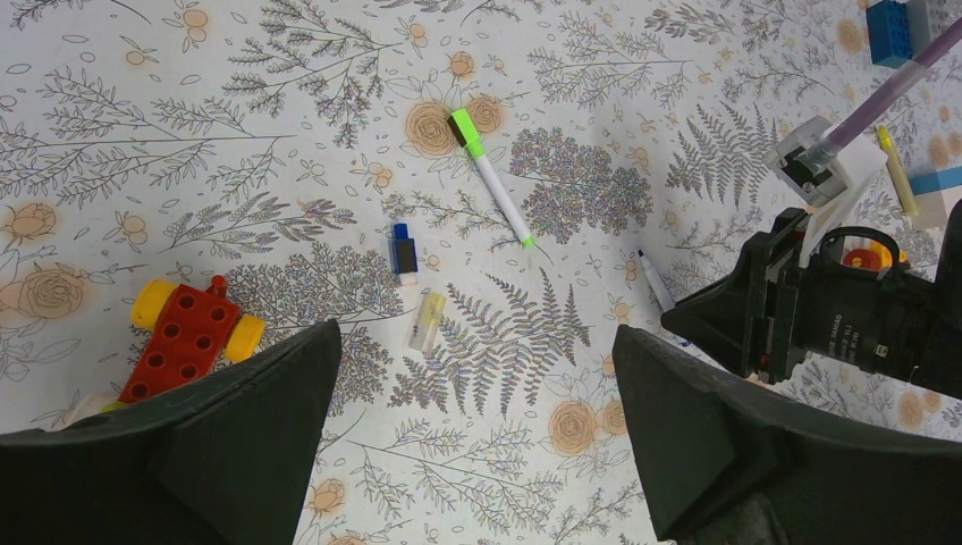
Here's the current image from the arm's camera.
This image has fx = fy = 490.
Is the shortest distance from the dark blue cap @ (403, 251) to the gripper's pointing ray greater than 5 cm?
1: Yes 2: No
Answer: 1: Yes
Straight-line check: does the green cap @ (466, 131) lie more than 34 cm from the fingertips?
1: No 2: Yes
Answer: 1: No
